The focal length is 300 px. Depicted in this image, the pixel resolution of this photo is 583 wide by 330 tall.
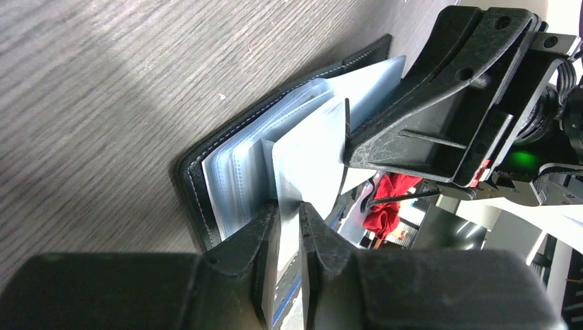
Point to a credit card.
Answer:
(290, 230)

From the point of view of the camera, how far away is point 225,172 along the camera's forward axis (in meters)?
0.11

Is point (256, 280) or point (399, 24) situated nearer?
point (256, 280)

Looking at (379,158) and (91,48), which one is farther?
(379,158)

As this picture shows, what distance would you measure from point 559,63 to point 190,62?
7.55 inches

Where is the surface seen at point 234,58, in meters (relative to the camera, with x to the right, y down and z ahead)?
(-0.019, -0.037, 0.100)

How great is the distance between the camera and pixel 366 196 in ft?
1.57

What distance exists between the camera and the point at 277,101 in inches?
5.09

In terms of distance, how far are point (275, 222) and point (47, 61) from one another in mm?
88

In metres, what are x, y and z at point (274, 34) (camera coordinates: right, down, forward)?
(-0.006, -0.051, 0.113)

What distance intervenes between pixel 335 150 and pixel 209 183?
0.08 metres

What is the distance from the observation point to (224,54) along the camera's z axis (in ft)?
0.31

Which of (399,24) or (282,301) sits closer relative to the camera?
(399,24)

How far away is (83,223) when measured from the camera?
0.253 feet

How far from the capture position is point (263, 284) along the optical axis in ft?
0.26

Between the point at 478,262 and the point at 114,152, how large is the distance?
0.265 feet

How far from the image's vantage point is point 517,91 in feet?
0.56

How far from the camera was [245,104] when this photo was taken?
4.56 inches
